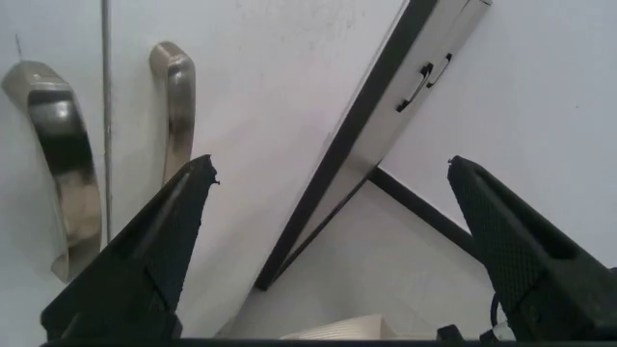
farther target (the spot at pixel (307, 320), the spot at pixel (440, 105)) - The spot at pixel (440, 105).
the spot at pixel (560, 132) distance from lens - 89.4 centimetres.
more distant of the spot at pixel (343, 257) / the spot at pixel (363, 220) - The spot at pixel (363, 220).
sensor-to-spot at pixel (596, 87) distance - 81.6 centimetres.
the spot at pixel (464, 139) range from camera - 103.3 centimetres.
